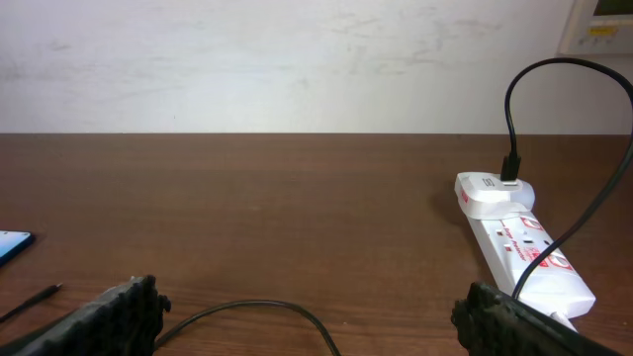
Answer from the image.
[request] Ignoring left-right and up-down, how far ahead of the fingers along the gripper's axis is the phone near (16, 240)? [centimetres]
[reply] 23.1 cm more.
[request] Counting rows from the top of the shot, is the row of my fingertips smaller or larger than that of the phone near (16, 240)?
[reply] The row number is larger for the fingertips.
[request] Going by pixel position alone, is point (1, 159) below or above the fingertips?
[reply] In the image, point (1, 159) is above the fingertips.
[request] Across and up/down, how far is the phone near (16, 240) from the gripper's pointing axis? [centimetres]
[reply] The gripper should go 34.7 cm to the left and 15.0 cm down.
